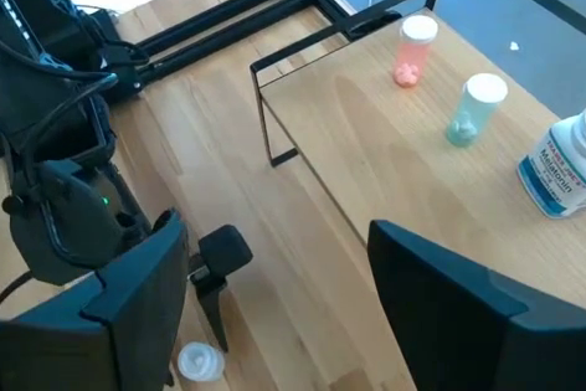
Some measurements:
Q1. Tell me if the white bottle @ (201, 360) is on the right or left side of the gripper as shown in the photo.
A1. left

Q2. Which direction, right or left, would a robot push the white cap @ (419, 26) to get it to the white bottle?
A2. left

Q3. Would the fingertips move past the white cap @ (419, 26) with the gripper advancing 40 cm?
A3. yes

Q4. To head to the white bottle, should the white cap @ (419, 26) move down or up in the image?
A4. down

